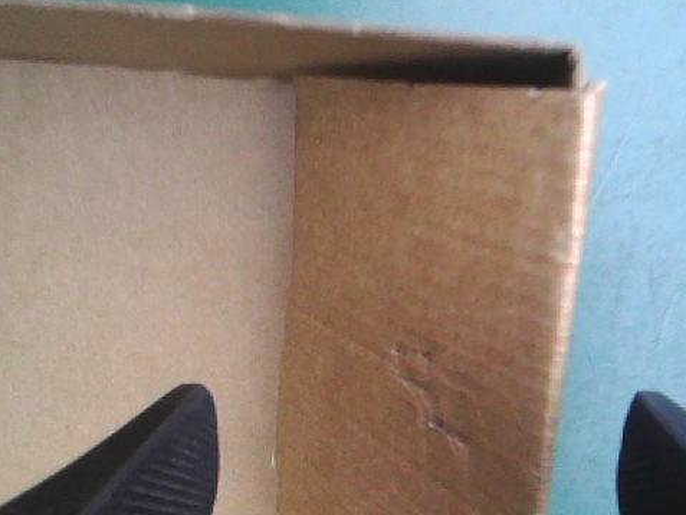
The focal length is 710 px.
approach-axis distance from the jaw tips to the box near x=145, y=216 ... 0.139 m
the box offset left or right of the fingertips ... left 0.096 m
